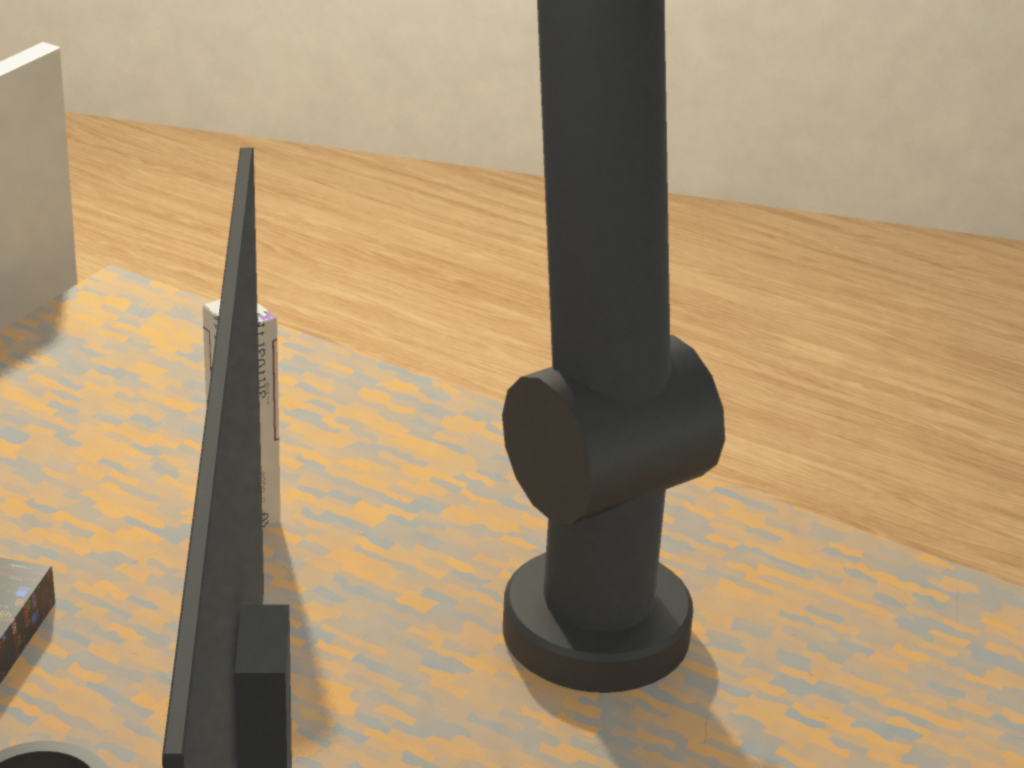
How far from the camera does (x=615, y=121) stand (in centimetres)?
129.8

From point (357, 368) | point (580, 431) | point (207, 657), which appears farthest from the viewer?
point (357, 368)

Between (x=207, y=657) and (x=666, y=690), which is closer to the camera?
(x=207, y=657)

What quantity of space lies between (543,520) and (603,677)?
0.213 m

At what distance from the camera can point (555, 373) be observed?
138.7 cm

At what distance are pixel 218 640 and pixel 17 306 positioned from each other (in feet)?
3.527

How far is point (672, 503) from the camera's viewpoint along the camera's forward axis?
1.669 meters

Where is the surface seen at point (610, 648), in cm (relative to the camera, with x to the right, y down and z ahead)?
(6.8, 18.4, 145.5)

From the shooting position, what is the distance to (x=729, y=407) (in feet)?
10.324

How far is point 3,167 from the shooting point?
6.137 ft

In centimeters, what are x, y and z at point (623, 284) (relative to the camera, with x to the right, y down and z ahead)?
(7.1, -6.4, 134.4)

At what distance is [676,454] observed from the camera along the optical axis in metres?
1.398

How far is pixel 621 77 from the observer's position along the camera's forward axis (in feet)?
4.227

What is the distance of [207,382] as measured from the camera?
1572mm

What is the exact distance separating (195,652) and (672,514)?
0.879 m

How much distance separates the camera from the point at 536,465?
1415 millimetres

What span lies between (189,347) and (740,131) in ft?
6.524

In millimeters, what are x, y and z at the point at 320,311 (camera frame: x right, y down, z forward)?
(-305, -115, 3338)

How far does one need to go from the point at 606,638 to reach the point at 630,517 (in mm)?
98

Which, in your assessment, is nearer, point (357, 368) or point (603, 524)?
point (603, 524)

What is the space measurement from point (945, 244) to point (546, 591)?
7.518 feet

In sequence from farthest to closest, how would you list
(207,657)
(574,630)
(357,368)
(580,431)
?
(357,368) > (574,630) > (580,431) > (207,657)

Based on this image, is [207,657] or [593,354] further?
[593,354]
